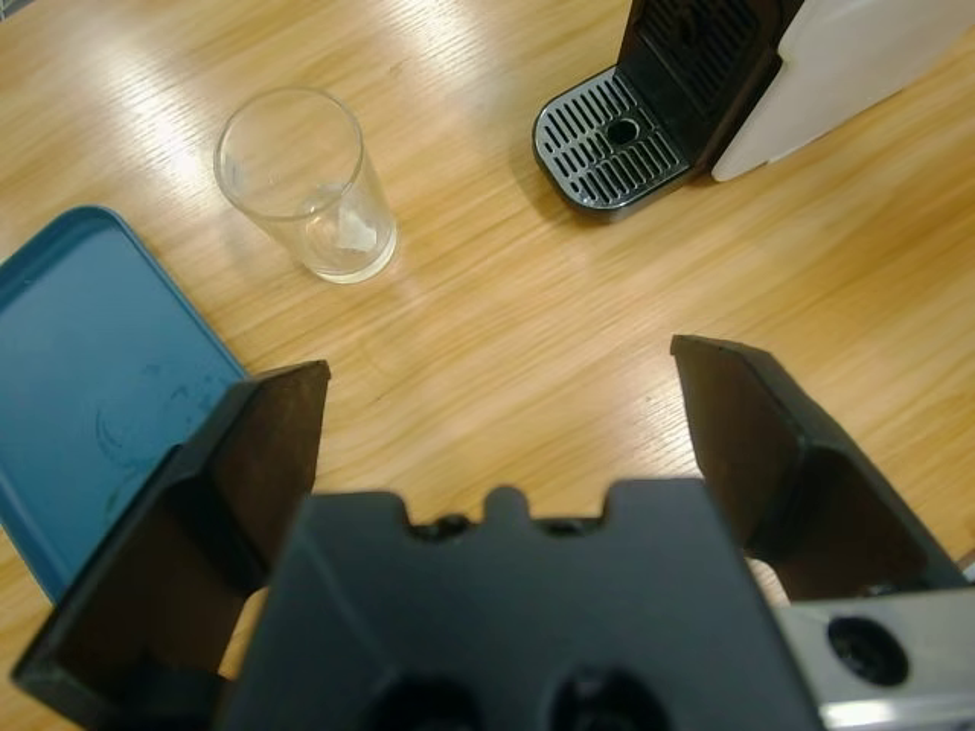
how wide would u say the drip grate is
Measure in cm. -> 6.8 centimetres
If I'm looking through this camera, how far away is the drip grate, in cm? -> 26.9 centimetres
